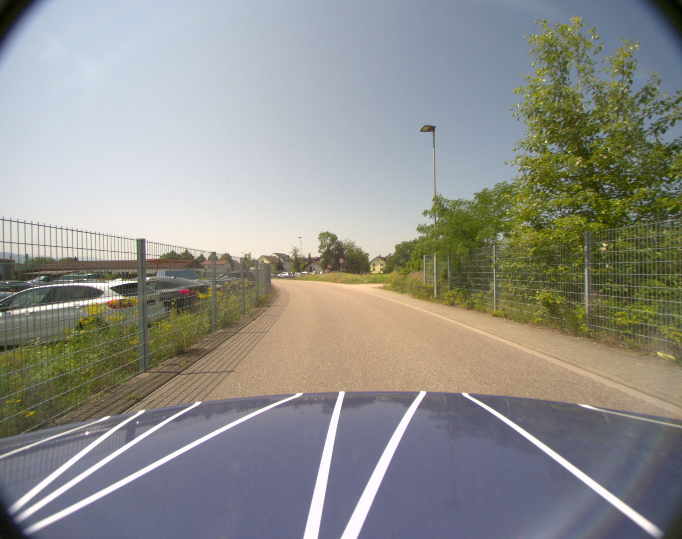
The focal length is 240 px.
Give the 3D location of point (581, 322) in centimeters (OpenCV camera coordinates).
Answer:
(466, 97, 466)

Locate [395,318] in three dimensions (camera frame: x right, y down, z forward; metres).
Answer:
(1.78, 1.54, 8.06)

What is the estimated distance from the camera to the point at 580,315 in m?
4.83

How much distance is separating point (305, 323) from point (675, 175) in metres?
8.75

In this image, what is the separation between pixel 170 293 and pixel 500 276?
8.58 meters

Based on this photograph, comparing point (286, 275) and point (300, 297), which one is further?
point (286, 275)

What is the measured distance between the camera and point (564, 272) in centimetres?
523

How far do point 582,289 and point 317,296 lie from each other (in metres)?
12.5

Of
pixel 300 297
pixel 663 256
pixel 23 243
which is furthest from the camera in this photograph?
pixel 300 297

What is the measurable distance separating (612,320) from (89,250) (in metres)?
8.30

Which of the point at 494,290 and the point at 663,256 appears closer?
the point at 663,256

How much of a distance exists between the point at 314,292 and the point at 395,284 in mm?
6622

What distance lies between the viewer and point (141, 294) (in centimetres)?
378

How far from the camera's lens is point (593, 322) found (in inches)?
196

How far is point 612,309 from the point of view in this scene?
14.4ft

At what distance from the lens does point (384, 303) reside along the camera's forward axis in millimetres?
11431

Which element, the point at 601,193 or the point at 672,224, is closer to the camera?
the point at 672,224

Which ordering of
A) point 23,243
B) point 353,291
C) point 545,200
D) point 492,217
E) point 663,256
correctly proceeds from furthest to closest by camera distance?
point 353,291
point 492,217
point 545,200
point 663,256
point 23,243

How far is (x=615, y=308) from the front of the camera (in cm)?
455

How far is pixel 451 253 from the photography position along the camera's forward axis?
30.0 ft

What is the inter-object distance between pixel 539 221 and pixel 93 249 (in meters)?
8.99

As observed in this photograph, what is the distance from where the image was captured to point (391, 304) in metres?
11.3

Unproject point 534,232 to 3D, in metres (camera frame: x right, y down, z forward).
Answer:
(5.35, -1.10, 6.67)
